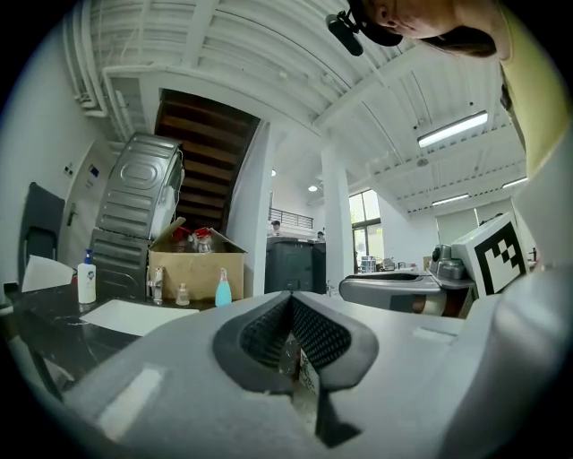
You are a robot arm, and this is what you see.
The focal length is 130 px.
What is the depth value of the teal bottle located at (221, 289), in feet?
around 2.0 feet

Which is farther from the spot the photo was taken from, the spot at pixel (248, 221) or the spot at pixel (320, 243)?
the spot at pixel (320, 243)

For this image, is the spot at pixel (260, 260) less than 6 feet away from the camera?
yes

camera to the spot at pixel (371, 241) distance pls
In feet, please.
around 18.9 feet

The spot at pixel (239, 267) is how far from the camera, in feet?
around 2.4 feet

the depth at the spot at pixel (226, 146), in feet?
around 5.3 feet

